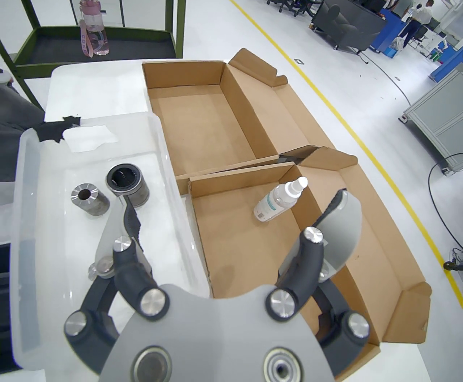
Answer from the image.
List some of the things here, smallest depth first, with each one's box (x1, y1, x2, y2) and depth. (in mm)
white spray bottle: [254, 177, 308, 222]; 254 mm
clear plastic bin: [10, 113, 210, 381]; 260 mm
metal cylinder: [71, 183, 110, 216]; 266 mm
metal cylinder: [106, 164, 149, 207]; 289 mm
cardboard box: [190, 146, 431, 380]; 305 mm
cardboard box: [143, 49, 317, 194]; 442 mm
green metal cart: [0, 0, 186, 108]; 694 mm
pink water bottle: [80, 0, 109, 57]; 708 mm

